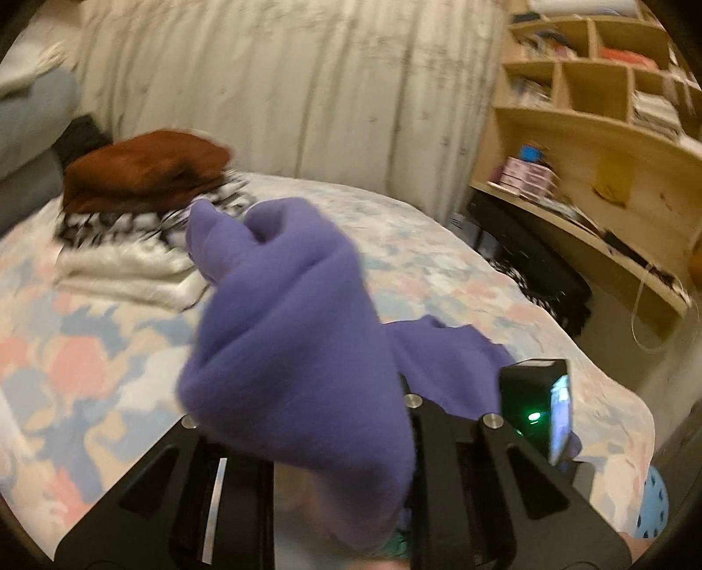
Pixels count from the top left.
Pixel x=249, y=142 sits 4.1 ft from the camera.
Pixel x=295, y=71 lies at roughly 3.5 ft from the camera.
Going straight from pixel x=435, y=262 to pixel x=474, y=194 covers 3.4 ft.
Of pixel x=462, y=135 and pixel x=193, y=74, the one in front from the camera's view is pixel x=193, y=74.
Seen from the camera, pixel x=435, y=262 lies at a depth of 2.4 ft.
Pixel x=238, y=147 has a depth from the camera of 4.1 ft.
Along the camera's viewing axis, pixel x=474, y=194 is 4.9 ft out.
